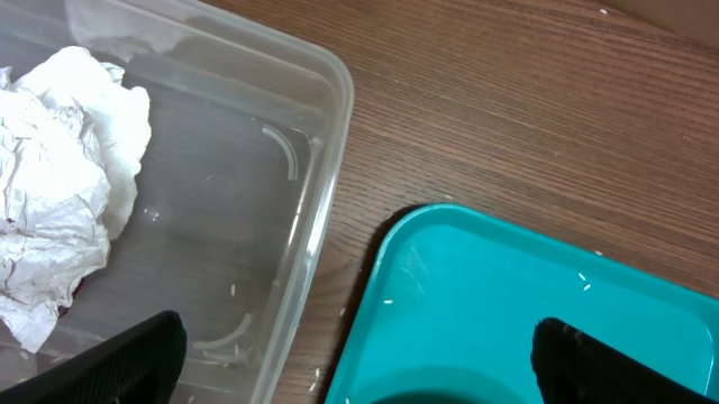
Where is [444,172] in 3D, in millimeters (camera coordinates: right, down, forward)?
(60, -22, 265)

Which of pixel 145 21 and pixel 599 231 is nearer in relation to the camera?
pixel 145 21

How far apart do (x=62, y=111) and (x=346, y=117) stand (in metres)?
0.159

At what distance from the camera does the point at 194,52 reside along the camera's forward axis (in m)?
0.240

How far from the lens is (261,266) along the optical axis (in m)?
0.239

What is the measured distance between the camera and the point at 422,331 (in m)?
0.254

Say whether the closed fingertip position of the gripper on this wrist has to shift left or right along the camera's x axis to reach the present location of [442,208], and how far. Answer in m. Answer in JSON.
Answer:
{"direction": "right", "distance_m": 0.056}

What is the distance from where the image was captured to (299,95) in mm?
251

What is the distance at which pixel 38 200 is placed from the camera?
0.573 ft

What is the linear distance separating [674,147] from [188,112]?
374 millimetres

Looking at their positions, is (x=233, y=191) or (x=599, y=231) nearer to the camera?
(x=233, y=191)

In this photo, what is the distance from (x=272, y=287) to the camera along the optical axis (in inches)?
9.43

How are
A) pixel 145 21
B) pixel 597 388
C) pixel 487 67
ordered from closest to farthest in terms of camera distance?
pixel 597 388
pixel 145 21
pixel 487 67

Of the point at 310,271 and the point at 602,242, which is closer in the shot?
the point at 310,271

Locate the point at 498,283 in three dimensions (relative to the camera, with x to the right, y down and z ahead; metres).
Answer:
(0.099, 0.058, 0.264)

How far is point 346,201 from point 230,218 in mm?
77

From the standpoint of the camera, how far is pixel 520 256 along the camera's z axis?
26.7cm

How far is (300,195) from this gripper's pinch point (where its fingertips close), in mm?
161

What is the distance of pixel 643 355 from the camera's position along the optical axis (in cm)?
27.7

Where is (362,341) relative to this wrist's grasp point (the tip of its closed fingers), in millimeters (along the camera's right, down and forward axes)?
(2, 60, 150)

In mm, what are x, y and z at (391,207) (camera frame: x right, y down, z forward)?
(21, 3, 258)

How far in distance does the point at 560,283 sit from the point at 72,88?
0.339m

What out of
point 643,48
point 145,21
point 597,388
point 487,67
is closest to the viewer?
point 597,388

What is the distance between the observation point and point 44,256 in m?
0.176

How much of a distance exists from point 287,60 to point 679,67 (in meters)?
0.319

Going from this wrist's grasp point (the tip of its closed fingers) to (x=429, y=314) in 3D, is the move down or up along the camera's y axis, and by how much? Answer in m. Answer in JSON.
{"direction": "down", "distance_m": 0.044}

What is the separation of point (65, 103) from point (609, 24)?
0.383 m
